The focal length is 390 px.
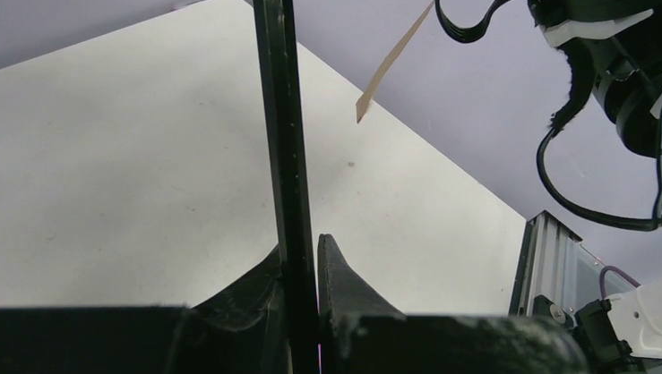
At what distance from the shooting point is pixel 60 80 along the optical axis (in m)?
0.468

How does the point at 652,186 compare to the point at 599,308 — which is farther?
the point at 652,186

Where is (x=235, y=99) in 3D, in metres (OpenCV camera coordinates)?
(-0.143, -0.130, 0.578)

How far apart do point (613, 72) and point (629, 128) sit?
0.023 m

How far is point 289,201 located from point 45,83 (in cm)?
51.8

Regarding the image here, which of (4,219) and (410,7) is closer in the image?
(4,219)

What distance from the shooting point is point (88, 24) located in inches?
20.74

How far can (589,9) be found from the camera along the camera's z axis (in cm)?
11.6

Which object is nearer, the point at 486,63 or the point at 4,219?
the point at 4,219

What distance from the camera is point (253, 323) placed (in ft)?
0.198

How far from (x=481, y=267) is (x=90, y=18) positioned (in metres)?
0.669

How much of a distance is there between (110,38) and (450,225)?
1.886 ft

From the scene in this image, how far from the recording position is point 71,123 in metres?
0.442

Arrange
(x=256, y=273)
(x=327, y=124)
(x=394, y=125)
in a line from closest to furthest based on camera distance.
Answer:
(x=256, y=273) → (x=327, y=124) → (x=394, y=125)

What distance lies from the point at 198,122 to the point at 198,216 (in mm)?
148

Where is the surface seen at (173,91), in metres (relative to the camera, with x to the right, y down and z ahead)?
(-0.219, -0.132, 0.536)

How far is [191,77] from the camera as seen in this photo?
566 millimetres

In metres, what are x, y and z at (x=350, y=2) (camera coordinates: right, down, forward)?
(0.036, -0.335, 0.708)

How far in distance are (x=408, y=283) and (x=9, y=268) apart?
1.425 feet

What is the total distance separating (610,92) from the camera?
0.491 ft

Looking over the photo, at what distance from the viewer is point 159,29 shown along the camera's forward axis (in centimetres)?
59.6

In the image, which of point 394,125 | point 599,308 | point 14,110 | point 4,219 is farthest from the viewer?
point 394,125

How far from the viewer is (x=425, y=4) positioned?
65.2 cm
